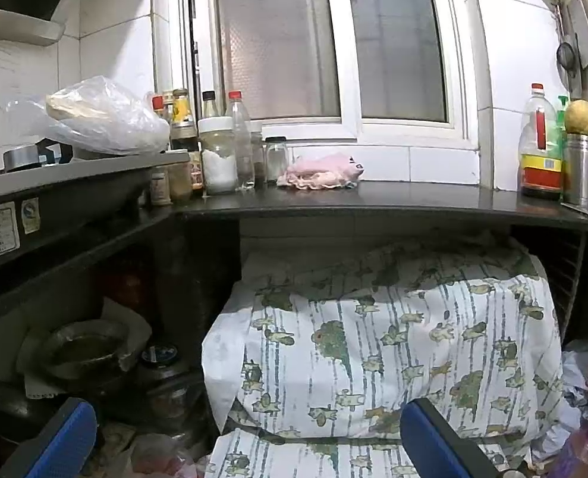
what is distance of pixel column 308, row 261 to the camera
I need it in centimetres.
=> approximately 89.8 cm
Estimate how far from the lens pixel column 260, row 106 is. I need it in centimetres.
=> approximately 102.2 cm
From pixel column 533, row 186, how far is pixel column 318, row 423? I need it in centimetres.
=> approximately 72.0 cm
